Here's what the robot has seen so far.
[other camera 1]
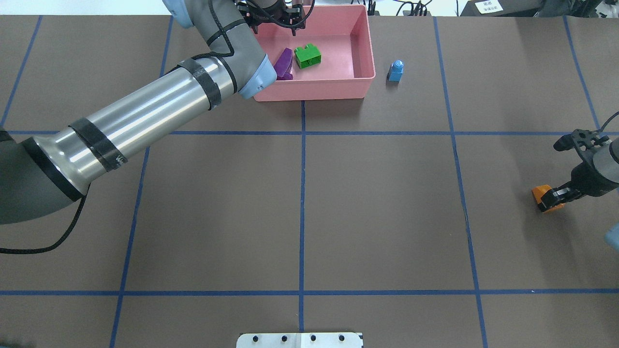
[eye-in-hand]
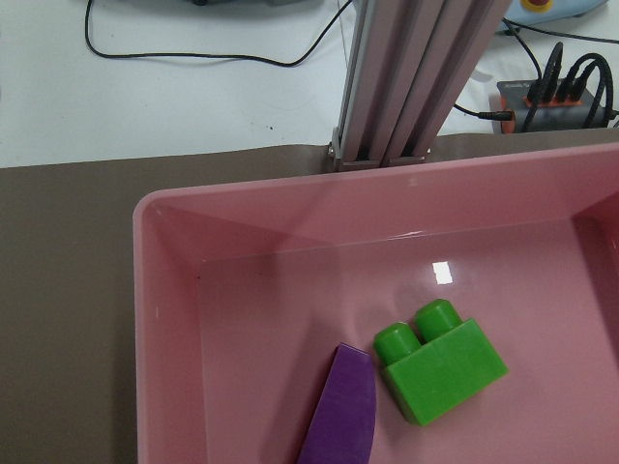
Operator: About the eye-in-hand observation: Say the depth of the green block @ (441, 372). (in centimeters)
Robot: 26.9 centimeters
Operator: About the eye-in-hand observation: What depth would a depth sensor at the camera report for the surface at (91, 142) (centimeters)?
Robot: 46.9 centimeters
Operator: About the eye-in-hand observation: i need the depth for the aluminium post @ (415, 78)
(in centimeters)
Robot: 24.1 centimeters
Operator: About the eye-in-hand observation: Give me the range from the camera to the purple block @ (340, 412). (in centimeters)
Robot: 26.0 centimeters
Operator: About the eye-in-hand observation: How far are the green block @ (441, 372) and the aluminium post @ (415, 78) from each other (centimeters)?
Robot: 17.0 centimeters
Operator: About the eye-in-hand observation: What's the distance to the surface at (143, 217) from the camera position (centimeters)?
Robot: 22.3 centimeters
